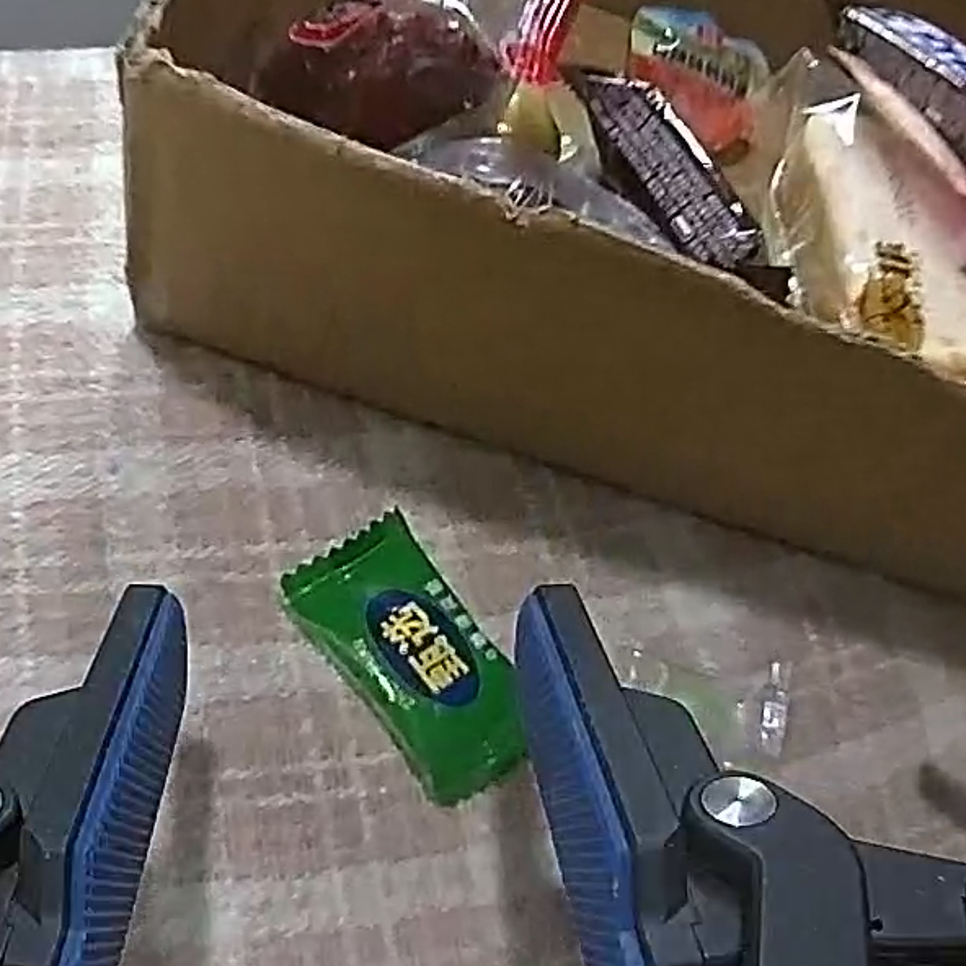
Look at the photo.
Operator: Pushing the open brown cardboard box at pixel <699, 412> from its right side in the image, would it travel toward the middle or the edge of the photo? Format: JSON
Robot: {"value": "the middle"}
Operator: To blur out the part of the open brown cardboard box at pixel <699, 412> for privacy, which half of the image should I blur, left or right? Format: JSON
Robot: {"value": "right"}
